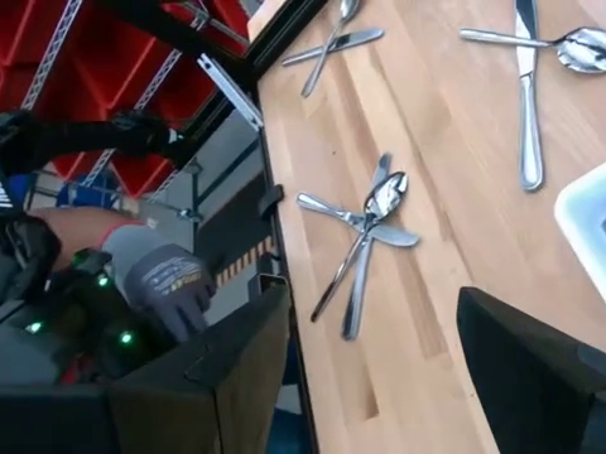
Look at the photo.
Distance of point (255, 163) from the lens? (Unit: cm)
238.2 centimetres

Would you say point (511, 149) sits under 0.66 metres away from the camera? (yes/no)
yes

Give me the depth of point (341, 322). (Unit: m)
0.458 metres

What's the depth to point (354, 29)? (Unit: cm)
57.7 centimetres

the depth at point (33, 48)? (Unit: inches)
62.3 inches

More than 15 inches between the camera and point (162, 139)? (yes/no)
yes

